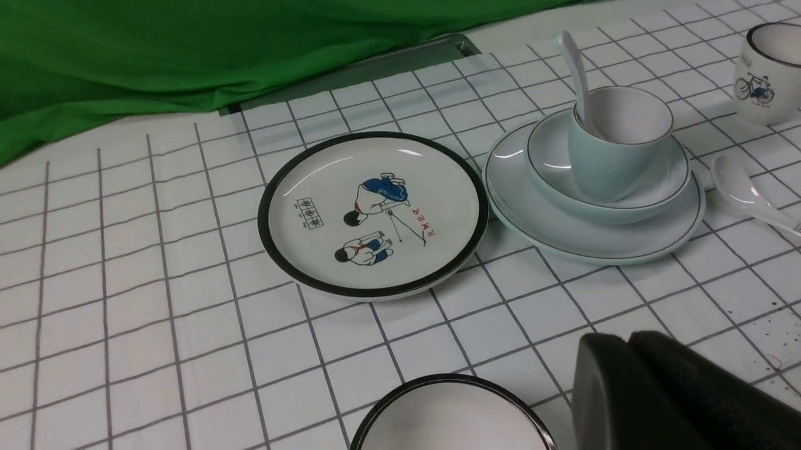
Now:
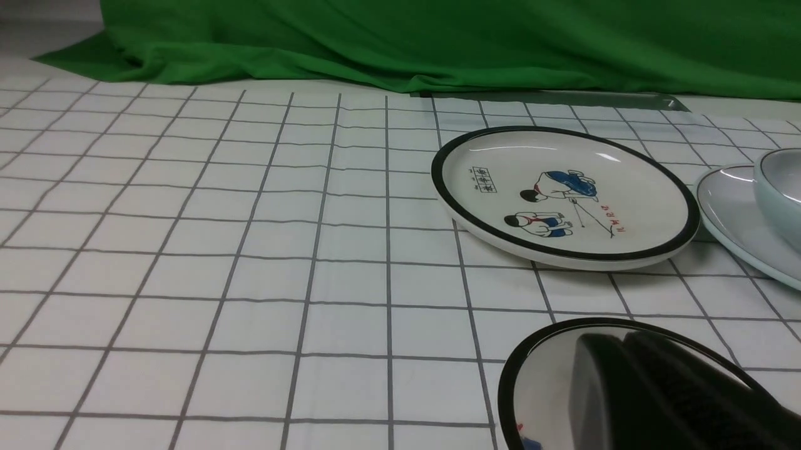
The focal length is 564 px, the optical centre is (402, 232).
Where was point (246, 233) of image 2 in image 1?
[107, 355]
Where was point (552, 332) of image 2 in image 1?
[376, 414]
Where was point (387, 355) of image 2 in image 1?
[264, 441]
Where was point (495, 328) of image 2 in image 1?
[346, 377]
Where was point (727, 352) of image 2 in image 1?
[521, 333]
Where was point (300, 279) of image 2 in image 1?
[171, 389]
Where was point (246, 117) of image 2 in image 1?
[61, 201]
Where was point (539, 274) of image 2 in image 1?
[373, 305]
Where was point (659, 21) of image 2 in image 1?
out of view
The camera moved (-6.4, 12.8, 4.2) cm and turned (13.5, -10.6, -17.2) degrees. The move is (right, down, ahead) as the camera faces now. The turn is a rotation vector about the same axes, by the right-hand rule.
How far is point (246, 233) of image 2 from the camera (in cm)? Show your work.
Same point in image 1: (107, 355)
Lens distortion: small
With the camera's turn undone = (107, 355) rotated by (-13.5, 10.6, 17.2) degrees = (174, 407)
Disparity in y = 407 - 233 = 174 px
Pixels from centre = 407 - 232 = 175 px
Depth = (focal length × move down - pixels from centre × move ahead) / disparity = (564 × 12.8 - 175 × 4.2) / 174 = (7219.2 - 735) / 174 = 6484.2 / 174 = 37.3 cm
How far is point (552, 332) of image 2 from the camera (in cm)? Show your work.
Same point in image 1: (376, 414)
Lens distortion: small
With the camera's turn undone = (376, 414) rotated by (-13.5, 10.6, 17.2) degrees = (402, 572)
Disparity in y = 572 - 332 = 240 px
Pixels from centre = 572 - 232 = 340 px
Depth = (focal length × move down - pixels from centre × move ahead) / disparity = (564 × 12.8 - 340 × 4.2) / 240 = (7219.2 - 1428) / 240 = 5791.2 / 240 = 24.1 cm
